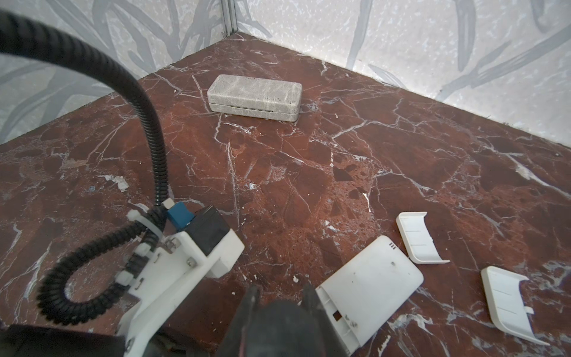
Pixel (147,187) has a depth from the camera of 0.277 meters.
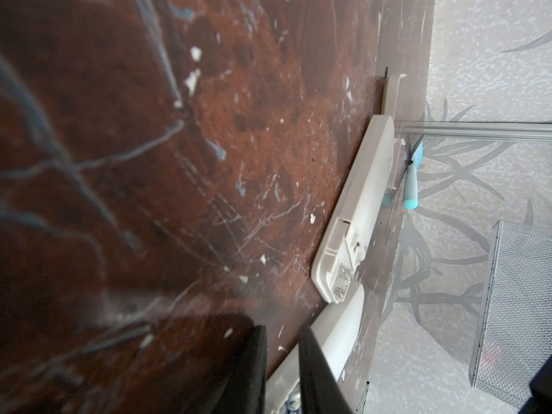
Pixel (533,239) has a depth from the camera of 0.505 meters.
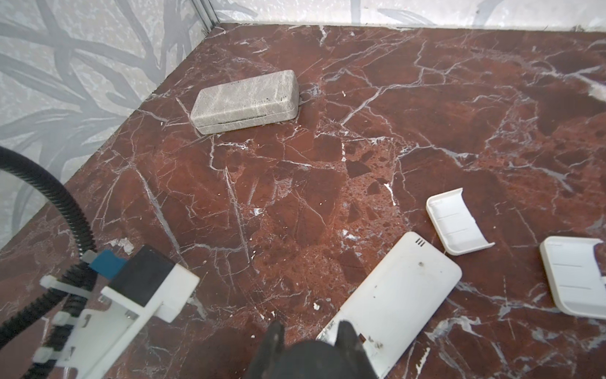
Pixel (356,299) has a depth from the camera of 0.211 meters.
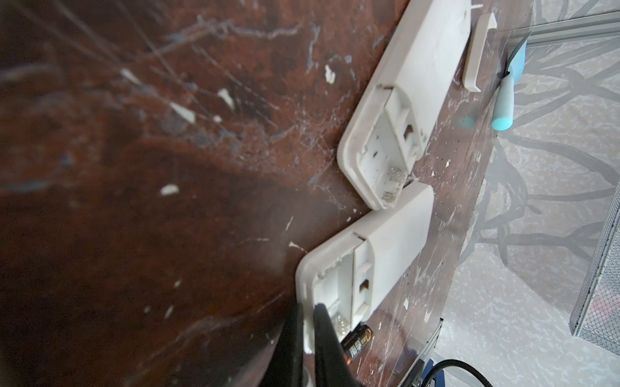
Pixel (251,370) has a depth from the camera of 0.087 meters.
